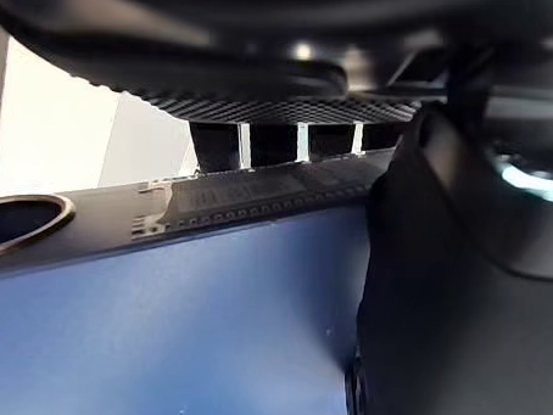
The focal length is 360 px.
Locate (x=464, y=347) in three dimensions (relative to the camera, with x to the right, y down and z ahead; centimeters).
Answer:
(2.6, 1.9, 4.9)

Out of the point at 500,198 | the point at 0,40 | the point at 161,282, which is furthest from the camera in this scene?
the point at 0,40

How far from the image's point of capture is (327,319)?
8.6cm

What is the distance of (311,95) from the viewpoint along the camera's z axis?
56mm

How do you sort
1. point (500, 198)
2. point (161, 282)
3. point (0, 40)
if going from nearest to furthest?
point (500, 198) → point (161, 282) → point (0, 40)

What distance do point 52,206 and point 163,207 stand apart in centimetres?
2.4

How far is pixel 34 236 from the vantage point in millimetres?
75

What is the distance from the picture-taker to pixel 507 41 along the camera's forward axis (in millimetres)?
44

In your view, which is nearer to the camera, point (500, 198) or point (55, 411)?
point (500, 198)

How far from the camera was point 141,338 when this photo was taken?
8.0 cm

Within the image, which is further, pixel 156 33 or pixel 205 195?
pixel 205 195

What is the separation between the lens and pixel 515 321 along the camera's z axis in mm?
45

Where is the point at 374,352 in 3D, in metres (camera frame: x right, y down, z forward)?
(0.019, 0.028, 0.068)

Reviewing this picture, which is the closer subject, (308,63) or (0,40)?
(308,63)

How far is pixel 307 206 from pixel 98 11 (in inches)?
1.89

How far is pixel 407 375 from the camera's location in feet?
0.19

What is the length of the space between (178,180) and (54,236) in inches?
1.17

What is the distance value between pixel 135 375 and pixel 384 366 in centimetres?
5.4

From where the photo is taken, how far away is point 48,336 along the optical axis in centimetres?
7.6

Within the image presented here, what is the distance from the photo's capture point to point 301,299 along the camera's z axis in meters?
0.08

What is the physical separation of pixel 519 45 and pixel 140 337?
84 millimetres

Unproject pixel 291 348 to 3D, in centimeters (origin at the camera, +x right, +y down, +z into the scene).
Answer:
(0.4, 3.4, 8.8)
